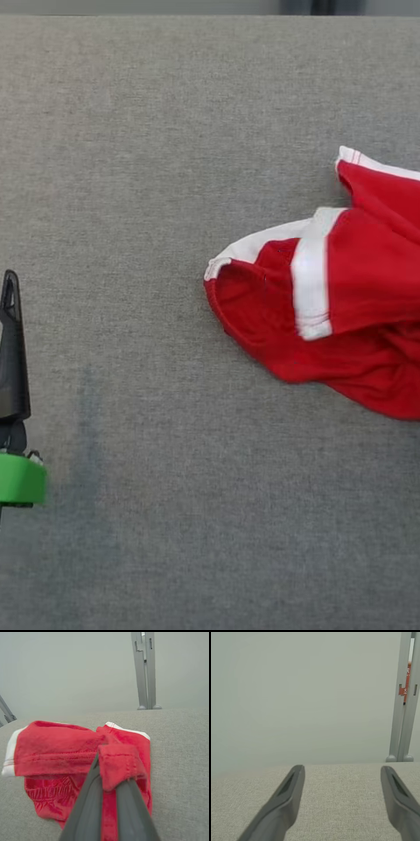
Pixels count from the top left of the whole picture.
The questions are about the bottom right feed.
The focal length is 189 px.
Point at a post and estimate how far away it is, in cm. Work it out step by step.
Location: (397, 728)
Opposite edges: (395, 693), (418, 696)
Apparent span = sqrt((418 - 395)^2 + (696 - 693)^2) = 23 px
Real span: about 7.8 cm
Distance from the camera = focal length * real span / apparent span = 189 * 7.8 / 23 = 64.1 cm
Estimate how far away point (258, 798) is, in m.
0.327
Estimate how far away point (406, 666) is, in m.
0.599
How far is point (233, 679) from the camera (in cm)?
61.7
